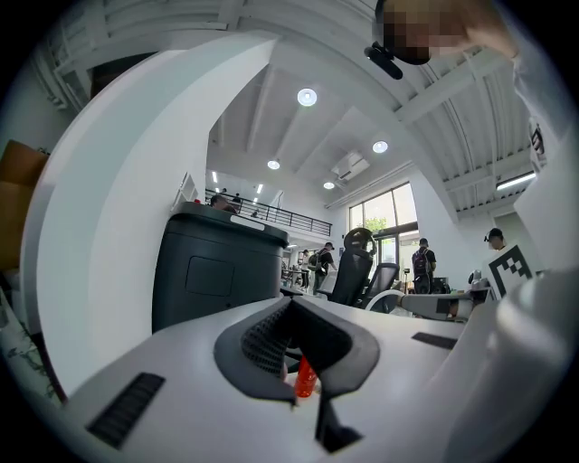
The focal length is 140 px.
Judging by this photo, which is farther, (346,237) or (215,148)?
(215,148)

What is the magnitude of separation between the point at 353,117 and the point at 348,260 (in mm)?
4852

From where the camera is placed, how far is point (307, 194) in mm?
6461

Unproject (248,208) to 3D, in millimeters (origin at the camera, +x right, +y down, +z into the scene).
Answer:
(-1776, -1052, 5777)

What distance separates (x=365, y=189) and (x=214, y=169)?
6.281 meters

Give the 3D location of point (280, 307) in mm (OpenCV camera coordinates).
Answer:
(-6, 52, 88)

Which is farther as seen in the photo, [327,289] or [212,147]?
[212,147]

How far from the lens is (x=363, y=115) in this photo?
3.121 meters

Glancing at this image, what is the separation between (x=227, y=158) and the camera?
5259 millimetres

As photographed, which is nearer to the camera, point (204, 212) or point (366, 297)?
point (204, 212)

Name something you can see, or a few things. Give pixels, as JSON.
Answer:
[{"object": "orange bottle", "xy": [306, 379]}]

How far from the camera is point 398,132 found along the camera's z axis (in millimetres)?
3057

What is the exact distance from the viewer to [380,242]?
4681 mm

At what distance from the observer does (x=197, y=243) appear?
40.5 cm

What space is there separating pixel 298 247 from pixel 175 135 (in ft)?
20.316

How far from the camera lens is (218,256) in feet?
1.435

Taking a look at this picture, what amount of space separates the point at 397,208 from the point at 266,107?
579.8 centimetres

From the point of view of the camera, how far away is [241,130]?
4.585m
